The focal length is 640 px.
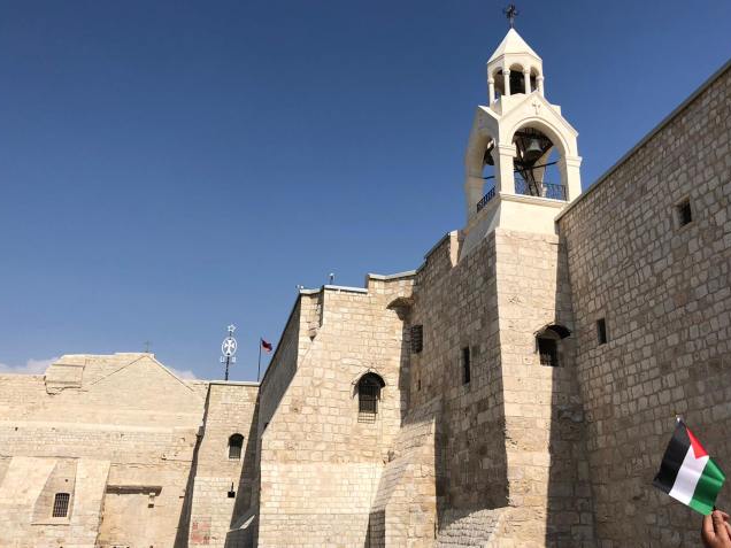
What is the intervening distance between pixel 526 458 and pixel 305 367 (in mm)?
6329

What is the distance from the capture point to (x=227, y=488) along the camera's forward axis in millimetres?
23001

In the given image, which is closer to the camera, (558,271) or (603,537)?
(603,537)

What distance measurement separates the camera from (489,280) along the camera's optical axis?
11.9m

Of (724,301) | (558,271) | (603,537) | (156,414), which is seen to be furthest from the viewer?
(156,414)

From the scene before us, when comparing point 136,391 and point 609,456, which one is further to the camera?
point 136,391

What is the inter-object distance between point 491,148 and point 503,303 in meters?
5.01

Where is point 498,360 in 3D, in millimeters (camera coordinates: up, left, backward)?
(-1491, -2299, -11090)

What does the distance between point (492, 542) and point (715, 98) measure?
23.6 ft

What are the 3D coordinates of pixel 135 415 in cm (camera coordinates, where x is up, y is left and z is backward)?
(-680, 1107, -3133)

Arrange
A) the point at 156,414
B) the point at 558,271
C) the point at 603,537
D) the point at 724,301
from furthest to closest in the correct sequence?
the point at 156,414, the point at 558,271, the point at 603,537, the point at 724,301

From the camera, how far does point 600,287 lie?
10764 mm

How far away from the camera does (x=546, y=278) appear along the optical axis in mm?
11711

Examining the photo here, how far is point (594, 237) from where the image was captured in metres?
11.1

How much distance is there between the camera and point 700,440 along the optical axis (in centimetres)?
814

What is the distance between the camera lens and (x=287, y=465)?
14.3 metres

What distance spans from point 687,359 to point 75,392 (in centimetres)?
2970

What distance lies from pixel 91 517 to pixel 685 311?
72.8ft

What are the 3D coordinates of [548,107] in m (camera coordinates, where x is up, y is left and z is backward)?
(3.61, -3.97, -13.86)

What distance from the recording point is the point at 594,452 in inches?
407

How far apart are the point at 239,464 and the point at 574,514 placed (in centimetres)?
1613

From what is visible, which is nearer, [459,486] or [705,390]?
[705,390]

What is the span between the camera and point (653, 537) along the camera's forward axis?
28.5 feet
